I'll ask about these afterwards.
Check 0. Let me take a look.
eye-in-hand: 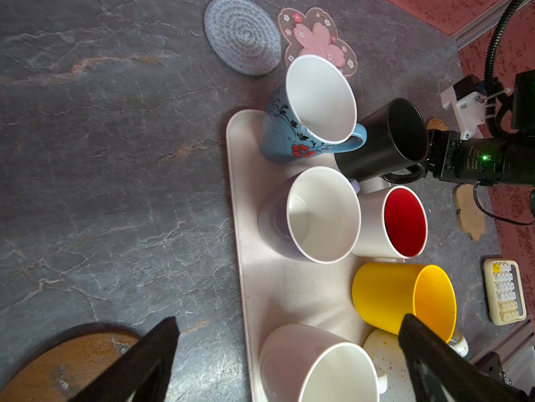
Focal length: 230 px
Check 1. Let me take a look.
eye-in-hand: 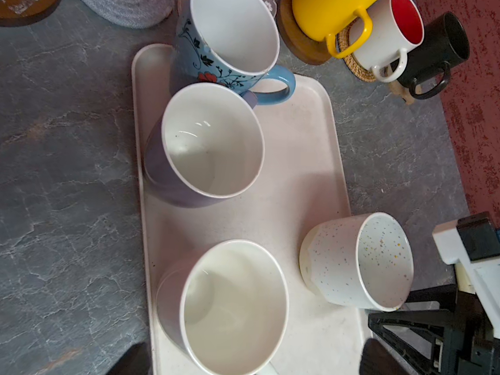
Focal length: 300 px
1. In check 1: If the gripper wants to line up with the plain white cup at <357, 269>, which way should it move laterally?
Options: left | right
right
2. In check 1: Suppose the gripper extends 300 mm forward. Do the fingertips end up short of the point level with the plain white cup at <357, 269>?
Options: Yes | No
No
